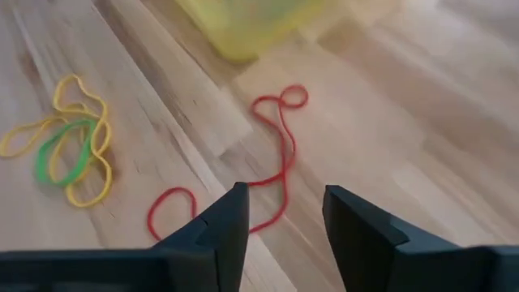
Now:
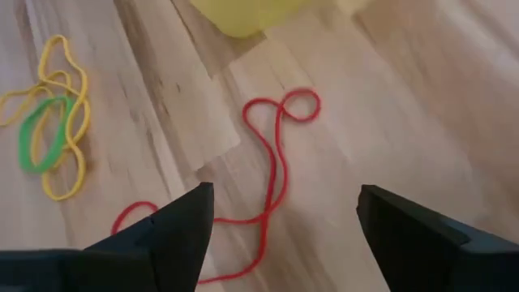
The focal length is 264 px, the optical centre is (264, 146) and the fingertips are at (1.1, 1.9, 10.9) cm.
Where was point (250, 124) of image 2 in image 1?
[259, 114]
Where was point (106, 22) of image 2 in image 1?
[119, 61]
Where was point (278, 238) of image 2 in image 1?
[296, 187]
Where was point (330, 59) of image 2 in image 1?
[308, 67]
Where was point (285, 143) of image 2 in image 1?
[288, 122]
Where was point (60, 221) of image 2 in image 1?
[87, 224]
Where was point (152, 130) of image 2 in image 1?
[174, 134]
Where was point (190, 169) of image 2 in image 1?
[214, 156]
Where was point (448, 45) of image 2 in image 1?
[382, 53]
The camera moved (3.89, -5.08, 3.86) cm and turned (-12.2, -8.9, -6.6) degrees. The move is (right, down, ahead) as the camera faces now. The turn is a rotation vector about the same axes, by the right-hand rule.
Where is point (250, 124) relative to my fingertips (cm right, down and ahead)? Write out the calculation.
Match in image 1: (259, 114)
Lens distortion: small
Corrected for the turn = (259, 114) rotated by (12.2, 8.9, 6.6) degrees = (308, 56)
Disparity in y = 56 - 124 = -68 px
Pixels from centre = 56 - 146 = -90 px
Depth = (focal length · move down - pixels from centre · move ahead) / disparity = (264 · (-5.08) - (-90) · 3.86) / (-68) = (-1341.12 - (-347.4)) / (-68) = -993.72 / (-68) = 14.6 cm
Right of the camera = (x - centre x) · depth / focal length = (250 - 264) · 14.6 / 264 = -0.8 cm
Down from the camera = (y - centre y) · depth / focal length = (124 - 146) · 14.6 / 264 = -1.2 cm
From the fingertips = (right, down, depth) - fingertips = (-0.8, -1.2, 14.6) - (1.1, 1.9, 10.9) = (-1.9, -3.1, 3.7) cm
Is that point where the fingertips would close? no
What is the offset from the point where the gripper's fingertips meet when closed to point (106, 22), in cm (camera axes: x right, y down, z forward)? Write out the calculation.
Match in image 1: (119, 61)
Lens distortion: small
Corrected for the turn = (119, 61) rotated by (12.2, 8.9, 6.6) degrees = (171, -13)
Disparity in x = 171 - 106 = 65 px
Pixels from centre = 171 - 264 = -93 px
Depth = (focal length · move right - pixels from centre · move ahead) / disparity = (264 · 3.89 - (-93) · 3.86) / 65 = (1026.96 - (-358.98)) / 65 = 1385.94 / 65 = 21.3 cm
Right of the camera ≈ -12.9 cm
Down from the camera ≈ -10.2 cm
From the fingertips = (right, down, depth) - fingertips = (-12.9, -10.2, 21.3) - (1.1, 1.9, 10.9) = (-14.0, -12.1, 10.4) cm
Is that point where the fingertips would close? no
